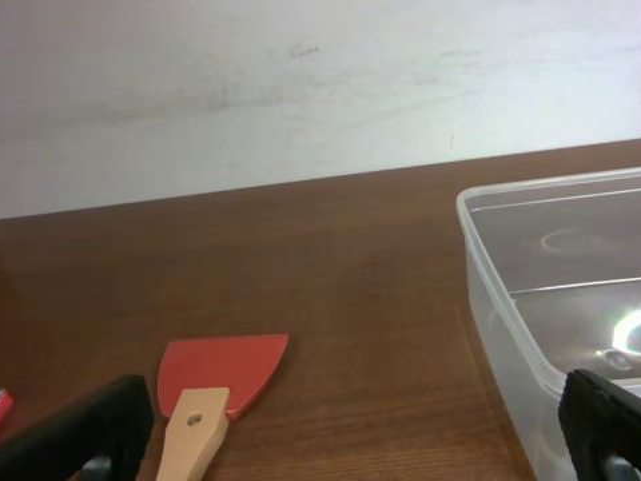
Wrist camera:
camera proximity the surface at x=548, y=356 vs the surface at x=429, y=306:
The surface at x=548, y=356.
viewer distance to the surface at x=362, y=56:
542 millimeters.
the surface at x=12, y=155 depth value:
630 millimeters.
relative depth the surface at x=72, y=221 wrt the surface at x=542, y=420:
439 millimeters.
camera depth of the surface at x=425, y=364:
309 millimeters.
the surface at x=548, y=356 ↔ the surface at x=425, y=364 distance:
87 millimeters.
